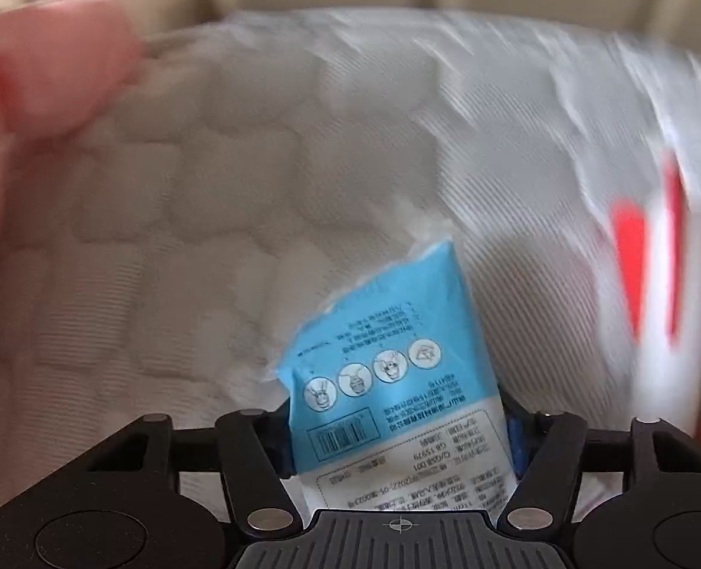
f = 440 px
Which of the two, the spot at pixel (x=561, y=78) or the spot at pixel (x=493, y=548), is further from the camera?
the spot at pixel (x=561, y=78)
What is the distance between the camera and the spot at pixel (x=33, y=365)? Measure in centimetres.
18.6 cm
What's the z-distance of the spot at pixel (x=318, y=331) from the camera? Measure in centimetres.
13.4 cm
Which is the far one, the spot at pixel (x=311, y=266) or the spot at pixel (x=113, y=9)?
the spot at pixel (x=113, y=9)
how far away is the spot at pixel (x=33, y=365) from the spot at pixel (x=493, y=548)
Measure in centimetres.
23.0 cm
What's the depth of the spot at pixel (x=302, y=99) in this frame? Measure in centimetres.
23.8 cm
